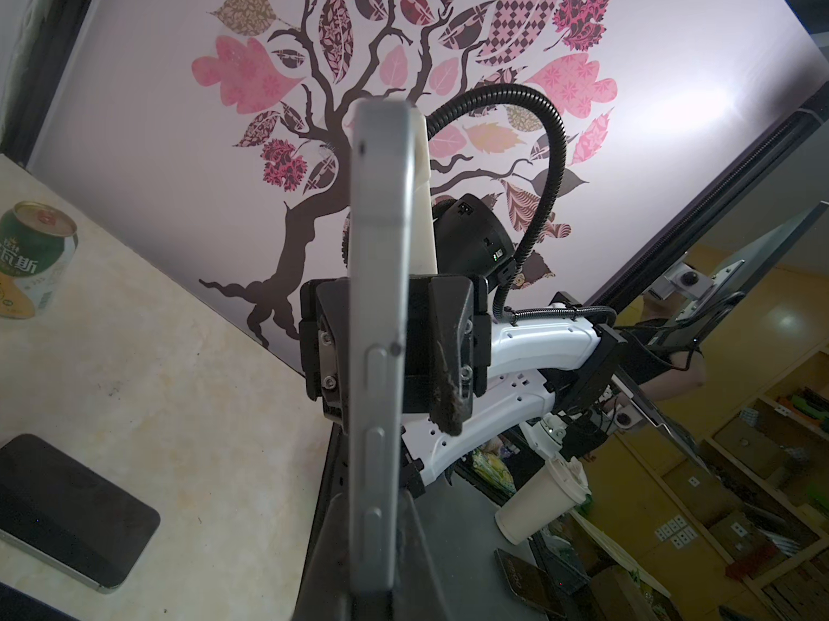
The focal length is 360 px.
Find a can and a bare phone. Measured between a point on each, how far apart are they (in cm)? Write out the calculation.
Can: at (36, 235), depth ≈ 37.6 cm
Bare phone: at (530, 583), depth ≈ 69.3 cm
Difference across the image ≈ 86.3 cm
Depth difference = 69.3 - 37.6 = 31.7 cm
Total distance = √(difference across the image² + depth difference²) = √(86.3² + 31.7²) = 91.9 cm
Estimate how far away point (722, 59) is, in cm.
60.1
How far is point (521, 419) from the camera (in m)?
0.455
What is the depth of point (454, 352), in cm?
13.0
